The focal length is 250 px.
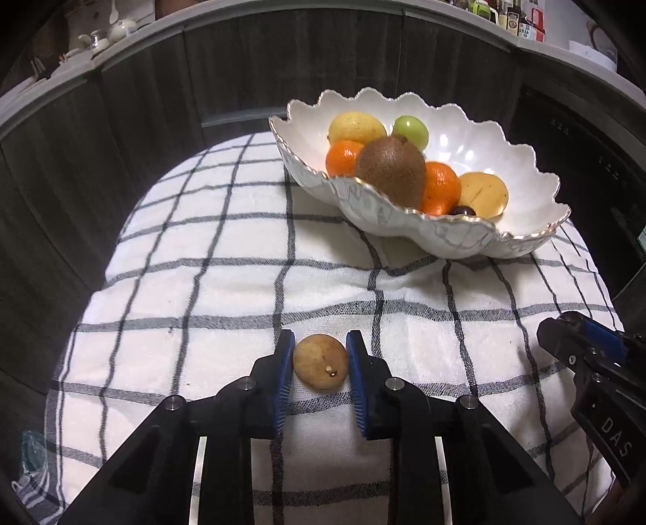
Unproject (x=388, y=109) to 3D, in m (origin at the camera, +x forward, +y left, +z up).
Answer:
(0.274, -0.093, 0.224)

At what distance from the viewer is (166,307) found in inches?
5.79

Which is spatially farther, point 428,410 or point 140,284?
point 140,284

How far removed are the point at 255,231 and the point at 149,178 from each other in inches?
34.78

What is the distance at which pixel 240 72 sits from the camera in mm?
492

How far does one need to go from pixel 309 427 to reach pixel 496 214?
0.221m

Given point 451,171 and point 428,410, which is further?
point 451,171

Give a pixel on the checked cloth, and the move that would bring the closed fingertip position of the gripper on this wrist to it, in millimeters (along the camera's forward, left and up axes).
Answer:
(226, 282), offset (30, 63, 29)

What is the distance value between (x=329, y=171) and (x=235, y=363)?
16.7 centimetres

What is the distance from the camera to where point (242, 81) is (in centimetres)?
51.7

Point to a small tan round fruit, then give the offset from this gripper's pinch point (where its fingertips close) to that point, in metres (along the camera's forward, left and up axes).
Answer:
[320, 362], offset (-0.025, 0.000, -0.004)

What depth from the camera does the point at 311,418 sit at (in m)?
0.110

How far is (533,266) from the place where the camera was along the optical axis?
0.558ft

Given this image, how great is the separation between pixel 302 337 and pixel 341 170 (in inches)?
5.44

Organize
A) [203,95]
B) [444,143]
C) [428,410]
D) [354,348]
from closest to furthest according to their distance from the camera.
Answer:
[428,410], [354,348], [444,143], [203,95]

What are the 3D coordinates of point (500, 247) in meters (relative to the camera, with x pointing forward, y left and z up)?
(0.122, -0.109, 0.016)

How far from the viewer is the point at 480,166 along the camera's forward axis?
0.240 m

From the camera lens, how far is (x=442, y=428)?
0.199 feet

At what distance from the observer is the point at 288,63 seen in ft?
1.583
